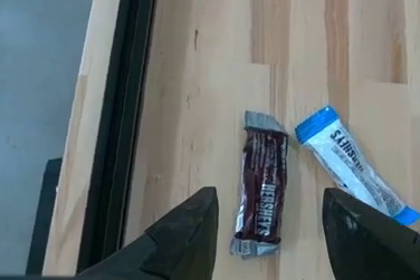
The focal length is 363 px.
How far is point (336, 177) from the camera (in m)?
0.222
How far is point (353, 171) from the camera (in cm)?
21.7
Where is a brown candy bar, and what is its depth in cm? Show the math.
Location: (261, 196)
Edges: (254, 256), (269, 115)
Size in pixels = √((269 − 254)² + (256 − 115)²) = 142 px
Physical size ≈ 8.8 cm
Distance from the camera = focal length × physical size ÷ size in pixels = 363 × 8.8 ÷ 142 = 22.5 cm
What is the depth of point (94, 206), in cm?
20.2
